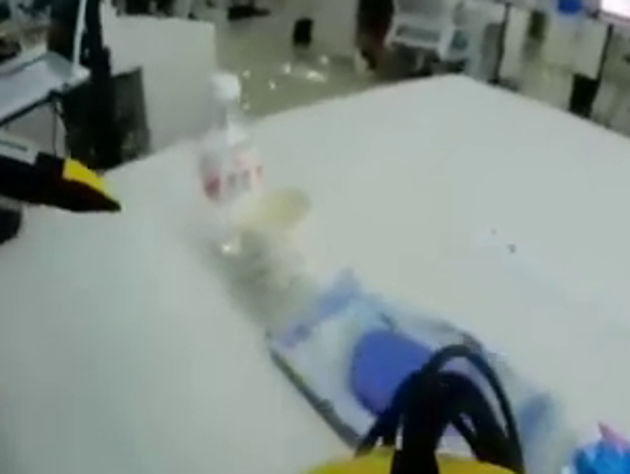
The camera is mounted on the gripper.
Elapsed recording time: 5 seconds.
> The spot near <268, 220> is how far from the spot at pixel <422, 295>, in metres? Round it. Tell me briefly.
About 0.15 meters, straight-line.
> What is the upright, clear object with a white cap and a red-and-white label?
A plastic bottle.
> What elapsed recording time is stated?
5 seconds.
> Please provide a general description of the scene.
The slightly blurred photo shows a large white table in an indoor space, with a capped bottle, a pale blurred item and a flat blue-and-white object resting on it. Black cables and a yellow part appear at the bottom edge, and a black and yellow device extends in from the left. The background contains assorted furniture and equipment.
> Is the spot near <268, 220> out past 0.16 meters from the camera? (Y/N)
Y.
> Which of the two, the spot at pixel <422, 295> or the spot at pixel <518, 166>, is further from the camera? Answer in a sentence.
That would be the spot at pixel <518, 166>.
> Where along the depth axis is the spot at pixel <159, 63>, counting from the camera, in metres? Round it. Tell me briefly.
1.85 meters.
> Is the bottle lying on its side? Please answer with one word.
No
